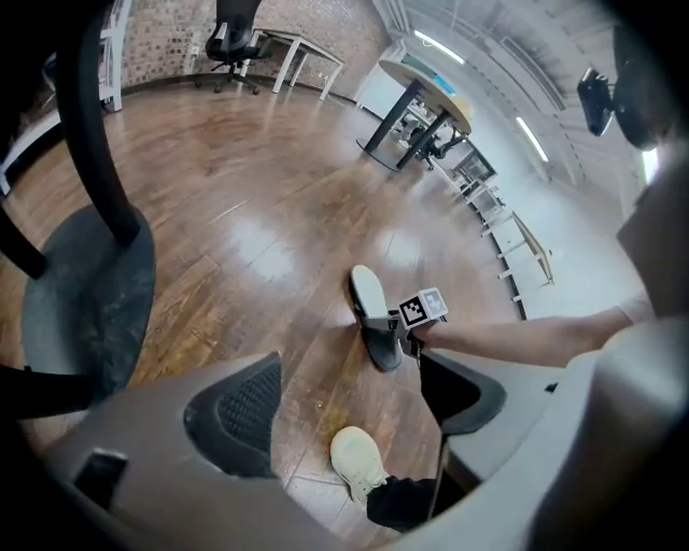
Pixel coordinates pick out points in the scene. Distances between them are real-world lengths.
dist the point at (x=388, y=191) to the point at (x=362, y=371)	111.1 centimetres
the point at (x=408, y=321) depth (from camera)	34.0 centimetres
distance camera to the point at (x=388, y=191)	105.8 centimetres
estimated depth of the point at (x=362, y=371)	39.3 centimetres
